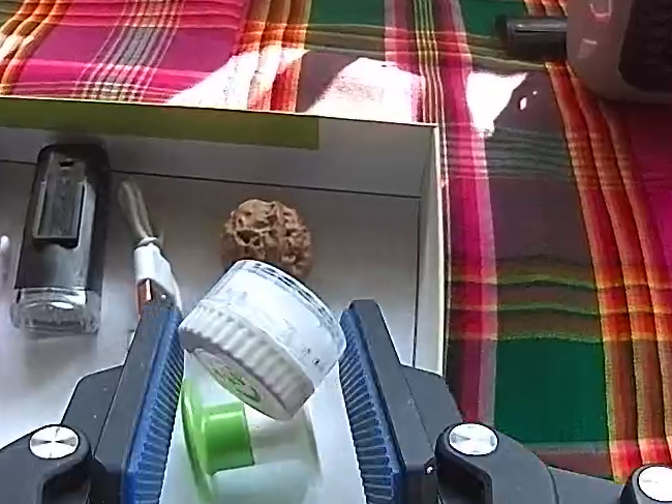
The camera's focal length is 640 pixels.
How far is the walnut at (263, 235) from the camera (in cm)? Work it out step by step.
Actual size ≈ 2.6 cm
Edges: (224, 229), (311, 244)
Size in the image = √((311 - 224)² + (244 - 229)²) = 88 px
Depth = focal length · actual size / size in the image = 640 · 2.6 / 88 = 18.9 cm
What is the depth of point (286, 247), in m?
0.183
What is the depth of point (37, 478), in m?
0.070
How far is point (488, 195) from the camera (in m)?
0.218
